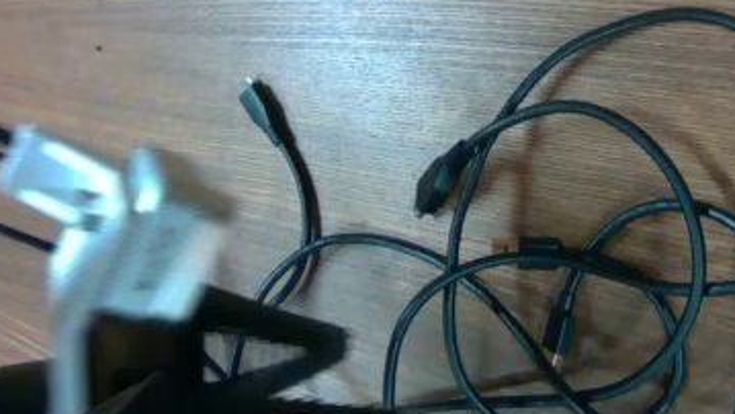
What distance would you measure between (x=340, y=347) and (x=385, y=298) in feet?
0.25

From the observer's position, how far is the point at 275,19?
0.39 metres

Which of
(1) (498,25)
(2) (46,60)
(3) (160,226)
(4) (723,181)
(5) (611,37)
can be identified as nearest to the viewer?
(3) (160,226)

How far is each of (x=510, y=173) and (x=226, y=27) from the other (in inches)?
7.86

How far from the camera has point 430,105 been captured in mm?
338

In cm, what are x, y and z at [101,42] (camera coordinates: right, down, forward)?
(-17.5, -11.1, 46.6)

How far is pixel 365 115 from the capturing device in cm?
35.9

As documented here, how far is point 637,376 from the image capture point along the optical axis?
0.28 meters

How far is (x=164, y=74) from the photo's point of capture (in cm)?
43.7

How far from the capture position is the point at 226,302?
26.3 cm

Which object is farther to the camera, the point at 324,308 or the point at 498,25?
the point at 324,308

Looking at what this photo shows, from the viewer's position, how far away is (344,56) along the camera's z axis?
364mm

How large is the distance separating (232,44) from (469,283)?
0.20 metres

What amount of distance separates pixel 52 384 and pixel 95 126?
0.30m

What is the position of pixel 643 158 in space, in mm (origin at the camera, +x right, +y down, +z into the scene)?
(124, -21, 283)

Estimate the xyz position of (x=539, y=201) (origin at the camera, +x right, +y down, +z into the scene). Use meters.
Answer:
(0.083, -0.002, 0.310)

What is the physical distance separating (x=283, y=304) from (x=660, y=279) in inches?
8.40

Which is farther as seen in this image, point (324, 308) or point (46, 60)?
point (46, 60)

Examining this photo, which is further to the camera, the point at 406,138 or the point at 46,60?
the point at 46,60

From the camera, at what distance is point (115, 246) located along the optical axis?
0.19m

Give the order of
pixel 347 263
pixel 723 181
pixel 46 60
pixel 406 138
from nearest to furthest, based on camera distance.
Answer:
pixel 723 181 < pixel 406 138 < pixel 347 263 < pixel 46 60

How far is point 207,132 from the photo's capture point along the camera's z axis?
1.379ft

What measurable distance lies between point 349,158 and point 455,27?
0.09m
